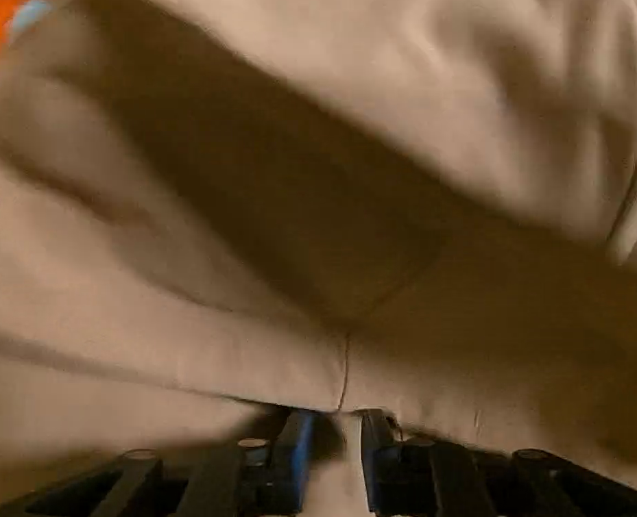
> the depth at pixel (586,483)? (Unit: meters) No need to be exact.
0.08
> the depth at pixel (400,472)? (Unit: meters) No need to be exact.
0.10
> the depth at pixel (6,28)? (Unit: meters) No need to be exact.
0.20
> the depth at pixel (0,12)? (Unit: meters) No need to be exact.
0.19
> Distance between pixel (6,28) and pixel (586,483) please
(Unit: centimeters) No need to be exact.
28
